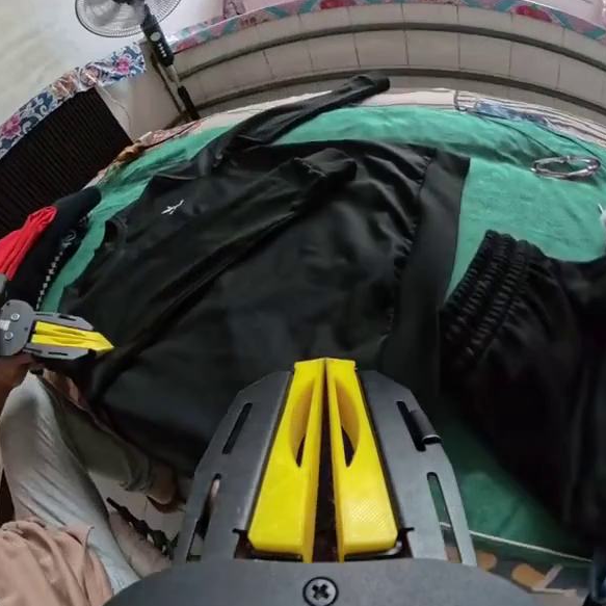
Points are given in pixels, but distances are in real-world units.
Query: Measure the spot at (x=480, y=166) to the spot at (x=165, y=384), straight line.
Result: 59.9cm
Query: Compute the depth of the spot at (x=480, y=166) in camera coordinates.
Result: 43.7cm
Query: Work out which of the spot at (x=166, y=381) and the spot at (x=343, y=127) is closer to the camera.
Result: the spot at (x=166, y=381)
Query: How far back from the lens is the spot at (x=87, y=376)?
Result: 38.0cm
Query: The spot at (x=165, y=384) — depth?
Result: 34.3cm
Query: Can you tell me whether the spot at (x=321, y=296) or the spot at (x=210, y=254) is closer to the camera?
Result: the spot at (x=321, y=296)
